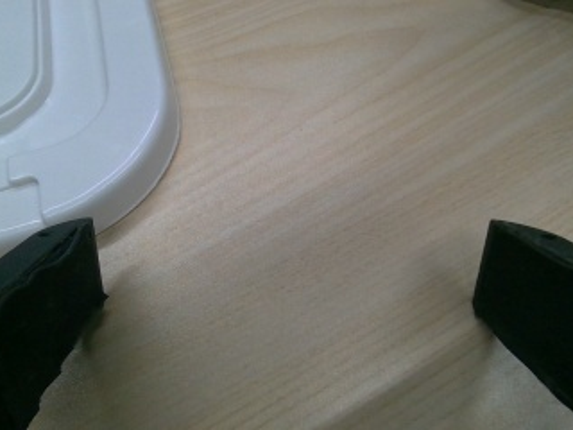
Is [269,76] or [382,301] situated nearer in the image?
[382,301]

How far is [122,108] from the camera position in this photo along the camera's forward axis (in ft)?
0.347

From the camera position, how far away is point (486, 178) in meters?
0.120

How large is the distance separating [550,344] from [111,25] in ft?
0.467

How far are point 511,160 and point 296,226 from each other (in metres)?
0.070

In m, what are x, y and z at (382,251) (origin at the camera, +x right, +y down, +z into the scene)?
(0.025, 0.010, 0.107)

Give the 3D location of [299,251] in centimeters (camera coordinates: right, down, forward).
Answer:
(0.3, 1.0, 10.5)

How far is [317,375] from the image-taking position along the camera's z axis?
9.2 cm

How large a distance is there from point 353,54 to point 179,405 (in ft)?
0.401

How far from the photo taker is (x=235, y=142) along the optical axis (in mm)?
119

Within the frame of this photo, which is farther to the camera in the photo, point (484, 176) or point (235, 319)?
point (484, 176)

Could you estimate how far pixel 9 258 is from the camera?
0.211 feet

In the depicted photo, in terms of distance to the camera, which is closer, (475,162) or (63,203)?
(63,203)

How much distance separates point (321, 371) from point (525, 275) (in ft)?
0.155

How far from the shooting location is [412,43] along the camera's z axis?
0.469 ft

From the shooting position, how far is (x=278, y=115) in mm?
125

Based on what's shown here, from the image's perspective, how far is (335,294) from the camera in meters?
0.101
